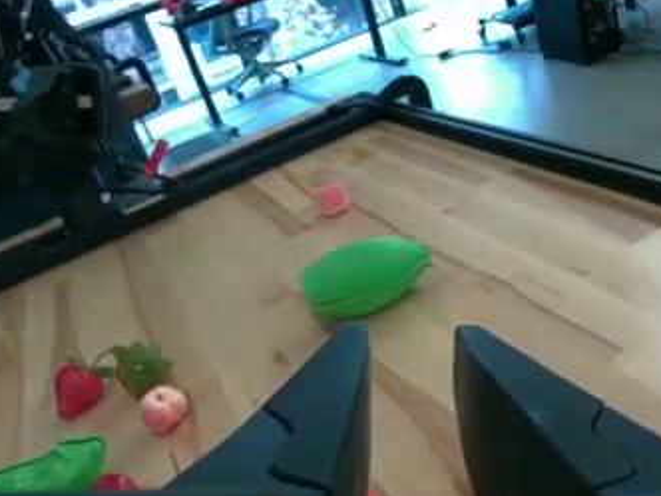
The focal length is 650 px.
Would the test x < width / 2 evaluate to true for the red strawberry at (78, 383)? Yes.
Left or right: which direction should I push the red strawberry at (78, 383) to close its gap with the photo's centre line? Right.
